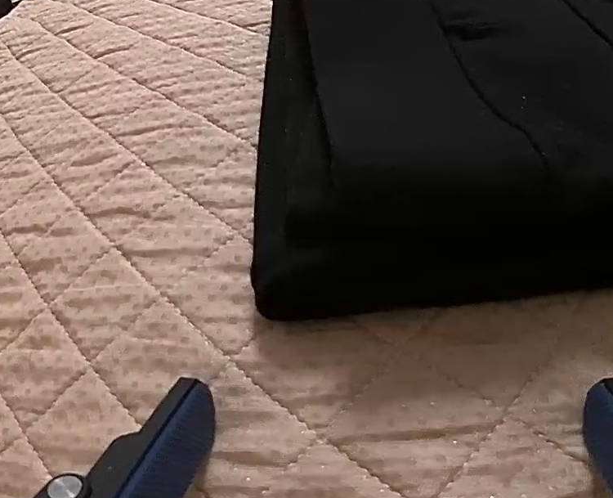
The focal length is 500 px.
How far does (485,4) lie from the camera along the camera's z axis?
0.559 feet

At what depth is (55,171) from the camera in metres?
0.189

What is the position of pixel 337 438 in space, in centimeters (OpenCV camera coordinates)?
(0.6, 4.4, 11.1)

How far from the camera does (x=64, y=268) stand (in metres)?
0.156

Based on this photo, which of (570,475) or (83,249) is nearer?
(570,475)

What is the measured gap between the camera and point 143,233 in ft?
0.524

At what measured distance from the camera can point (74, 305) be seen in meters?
0.146

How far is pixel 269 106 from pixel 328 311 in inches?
3.41

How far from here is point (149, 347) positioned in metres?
0.134

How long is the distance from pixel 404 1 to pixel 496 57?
4.7 centimetres

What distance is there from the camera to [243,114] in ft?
0.624

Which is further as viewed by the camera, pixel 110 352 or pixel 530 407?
pixel 110 352

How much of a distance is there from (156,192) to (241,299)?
0.058 meters

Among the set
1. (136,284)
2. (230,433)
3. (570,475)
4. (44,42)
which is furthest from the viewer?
(44,42)

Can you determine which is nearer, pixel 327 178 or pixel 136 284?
pixel 327 178

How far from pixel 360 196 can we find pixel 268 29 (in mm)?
159

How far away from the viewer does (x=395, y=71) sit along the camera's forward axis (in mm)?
148

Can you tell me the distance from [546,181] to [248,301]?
84 mm

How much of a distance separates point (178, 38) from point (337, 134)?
0.164 metres

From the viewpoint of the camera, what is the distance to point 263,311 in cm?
12.8

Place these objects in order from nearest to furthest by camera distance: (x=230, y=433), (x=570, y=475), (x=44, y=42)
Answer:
(x=570, y=475)
(x=230, y=433)
(x=44, y=42)

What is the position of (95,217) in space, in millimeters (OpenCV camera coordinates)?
(-76, -11, 169)

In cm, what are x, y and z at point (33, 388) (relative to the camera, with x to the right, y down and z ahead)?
(-8.3, 4.0, 13.0)
